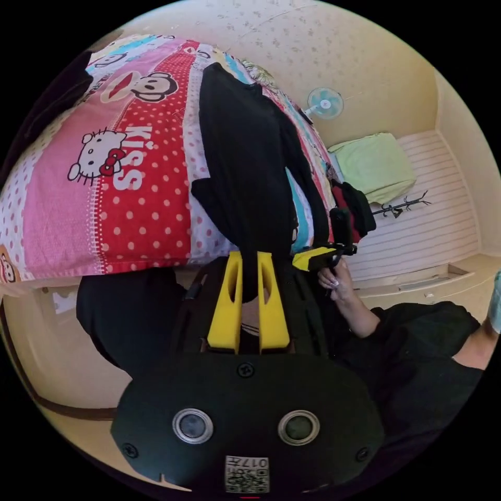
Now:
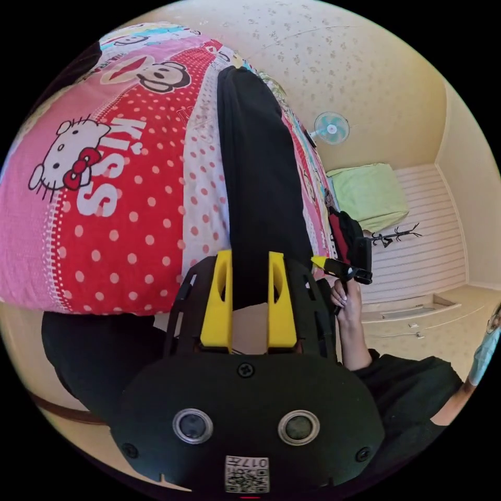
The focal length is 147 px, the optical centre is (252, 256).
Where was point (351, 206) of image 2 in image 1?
[357, 179]
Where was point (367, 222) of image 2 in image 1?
[375, 193]
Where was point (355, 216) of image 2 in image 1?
[361, 188]
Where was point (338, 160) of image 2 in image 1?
[338, 134]
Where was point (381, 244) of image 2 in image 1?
[391, 215]
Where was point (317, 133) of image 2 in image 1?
[311, 110]
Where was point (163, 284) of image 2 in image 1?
[178, 234]
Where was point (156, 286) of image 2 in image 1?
[173, 236]
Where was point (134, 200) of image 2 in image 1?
[153, 177]
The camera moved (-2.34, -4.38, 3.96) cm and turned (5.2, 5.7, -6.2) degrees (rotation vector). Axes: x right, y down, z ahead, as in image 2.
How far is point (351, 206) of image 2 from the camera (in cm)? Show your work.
In image 1: (357, 179)
Lens distortion: too large to triangulate
Estimated depth ≈ 174.6 cm
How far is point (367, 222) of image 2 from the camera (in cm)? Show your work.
In image 1: (375, 193)
Lens distortion: too large to triangulate
Estimated depth ≈ 168.1 cm
